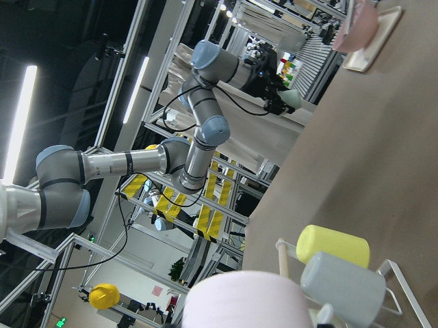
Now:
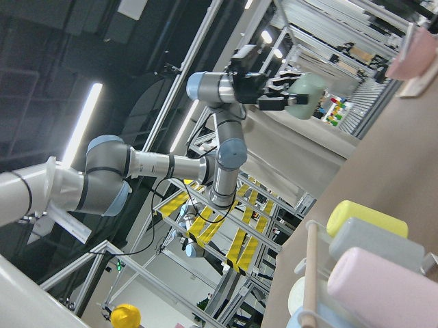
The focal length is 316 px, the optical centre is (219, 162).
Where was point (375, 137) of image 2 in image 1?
[327, 110]
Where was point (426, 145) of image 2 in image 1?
[375, 131]
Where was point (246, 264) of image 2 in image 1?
[215, 231]
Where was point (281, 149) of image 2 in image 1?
[238, 120]
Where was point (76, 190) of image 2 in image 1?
[35, 210]
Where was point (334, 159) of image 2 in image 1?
[289, 125]
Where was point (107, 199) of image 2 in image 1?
[70, 212]
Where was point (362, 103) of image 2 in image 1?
[311, 64]
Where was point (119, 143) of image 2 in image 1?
[69, 150]
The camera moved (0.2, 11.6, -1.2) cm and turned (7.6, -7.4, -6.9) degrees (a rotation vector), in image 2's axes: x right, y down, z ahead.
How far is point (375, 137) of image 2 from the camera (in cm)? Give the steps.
In image 1: (327, 110)
Lens distortion: small
Corrected for the turn = (327, 110) rotated by (-7.6, 7.4, 6.9) degrees = (377, 167)
Shift in y = 167 − 137 = 30 px
Pixels from centre = 167 − 162 = 5 px
Depth = (focal length × move down − pixels from centre × move ahead) ÷ shift = (316 × 11.6 − 5 × (-1.2)) ÷ 30 = (3665.6 − (-6)) ÷ 30 = 3671.6 ÷ 30 = 122.4 cm
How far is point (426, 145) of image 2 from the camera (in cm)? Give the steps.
In image 1: (375, 131)
Lens distortion: small
Corrected for the turn = (375, 131) rotated by (-7.6, 7.4, 6.9) degrees = (430, 195)
Shift in y = 195 − 145 = 50 px
Pixels from centre = 195 − 162 = 33 px
Depth = (focal length × move down − pixels from centre × move ahead) ÷ shift = (316 × 11.6 − 33 × (-1.2)) ÷ 50 = (3665.6 − (-39.6)) ÷ 50 = 3705.2 ÷ 50 = 74.1 cm
